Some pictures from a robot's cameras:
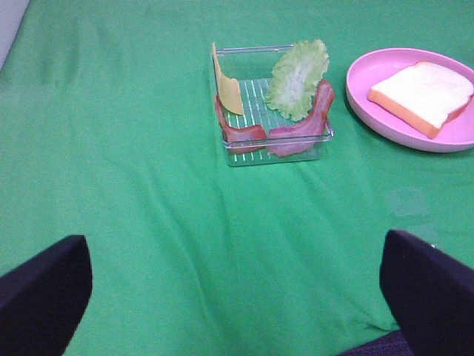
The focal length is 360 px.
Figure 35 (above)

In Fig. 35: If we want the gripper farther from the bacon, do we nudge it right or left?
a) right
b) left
b
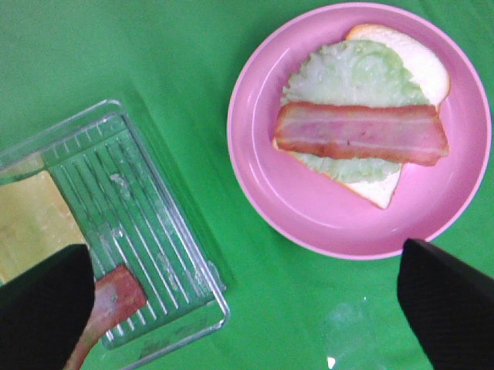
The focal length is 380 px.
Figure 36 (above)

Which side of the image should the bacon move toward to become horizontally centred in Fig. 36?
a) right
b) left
b
